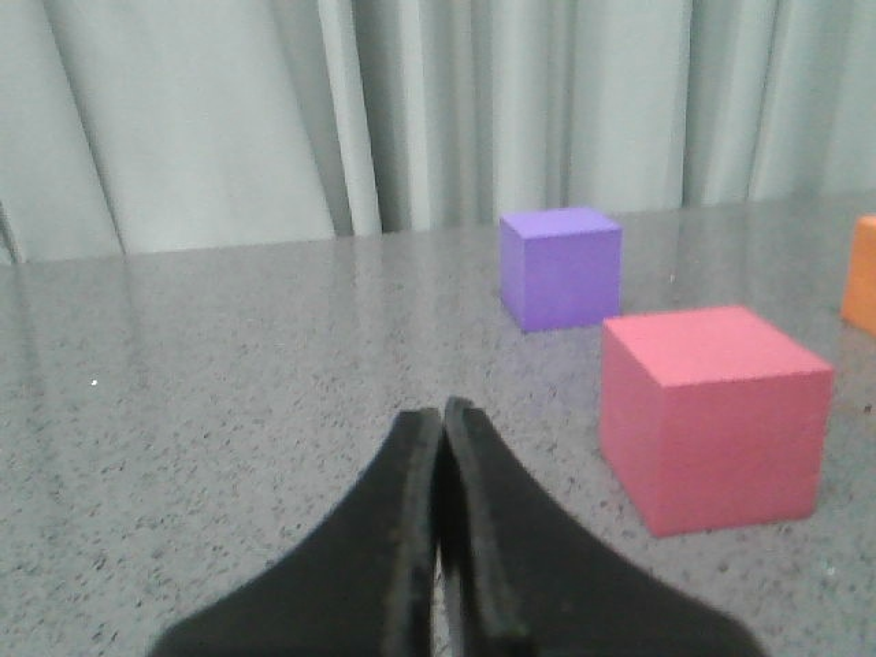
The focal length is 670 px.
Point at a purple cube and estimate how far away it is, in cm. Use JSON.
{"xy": [561, 253], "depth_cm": 39.8}
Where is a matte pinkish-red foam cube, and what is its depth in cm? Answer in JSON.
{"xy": [716, 403], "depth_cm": 22.4}
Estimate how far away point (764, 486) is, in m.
0.24
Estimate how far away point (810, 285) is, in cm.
46.4
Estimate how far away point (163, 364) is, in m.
0.40
